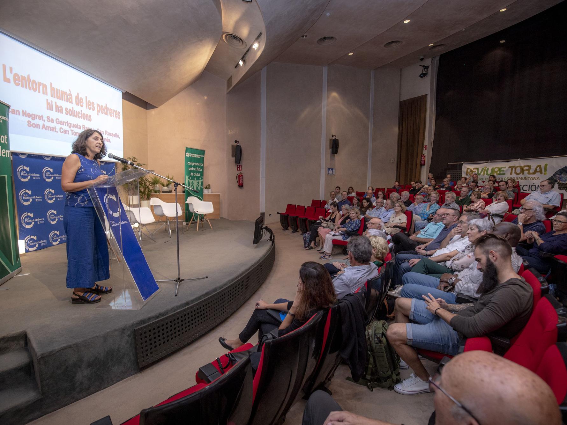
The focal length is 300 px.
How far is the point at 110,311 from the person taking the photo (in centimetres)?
226

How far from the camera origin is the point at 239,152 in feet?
29.6

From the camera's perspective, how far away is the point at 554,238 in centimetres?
310

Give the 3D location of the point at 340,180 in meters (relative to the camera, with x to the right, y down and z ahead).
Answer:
(2.09, -1.15, 11.07)

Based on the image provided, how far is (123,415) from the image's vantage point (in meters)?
1.73

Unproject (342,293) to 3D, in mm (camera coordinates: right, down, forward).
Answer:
(435, 601, 2246)

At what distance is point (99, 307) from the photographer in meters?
2.32

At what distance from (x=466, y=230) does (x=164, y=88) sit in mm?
6768

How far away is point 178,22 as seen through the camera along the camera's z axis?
484 cm

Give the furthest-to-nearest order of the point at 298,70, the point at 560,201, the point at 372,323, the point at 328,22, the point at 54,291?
1. the point at 298,70
2. the point at 328,22
3. the point at 560,201
4. the point at 54,291
5. the point at 372,323

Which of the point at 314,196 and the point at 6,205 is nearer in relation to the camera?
the point at 6,205

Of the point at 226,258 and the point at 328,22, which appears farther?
the point at 328,22

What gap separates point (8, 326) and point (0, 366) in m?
0.30

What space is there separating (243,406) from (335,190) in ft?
31.6

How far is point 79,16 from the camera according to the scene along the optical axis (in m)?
3.94

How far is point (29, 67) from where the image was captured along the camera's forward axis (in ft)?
13.6

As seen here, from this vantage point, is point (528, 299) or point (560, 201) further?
point (560, 201)

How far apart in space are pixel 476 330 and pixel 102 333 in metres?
2.20

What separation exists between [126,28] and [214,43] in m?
1.95

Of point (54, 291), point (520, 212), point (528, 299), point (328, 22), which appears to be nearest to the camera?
point (528, 299)

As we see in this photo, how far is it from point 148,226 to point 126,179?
503cm

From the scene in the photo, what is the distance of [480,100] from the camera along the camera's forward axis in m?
9.33

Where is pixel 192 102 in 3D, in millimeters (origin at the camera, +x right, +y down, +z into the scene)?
(-2583, -3108, 8496)
